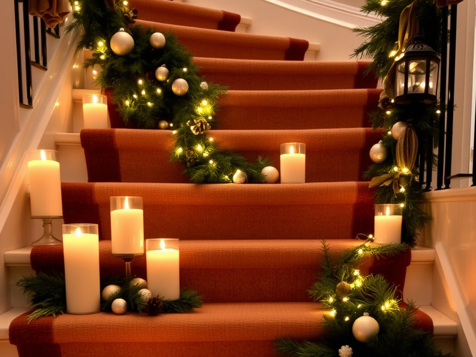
The depth of the spot at column 154, row 161 is two hundred fifty-three centimetres.
In the depth comparison of the spot at column 131, row 153 and the spot at column 75, row 254, the closer one is the spot at column 75, row 254.
Measured point to point, the spot at column 160, row 263 and the glass candle holder at column 81, row 268 are twenty centimetres apart.
Between the spot at column 131, row 153 and the spot at column 154, row 161, the distance is eight centimetres.
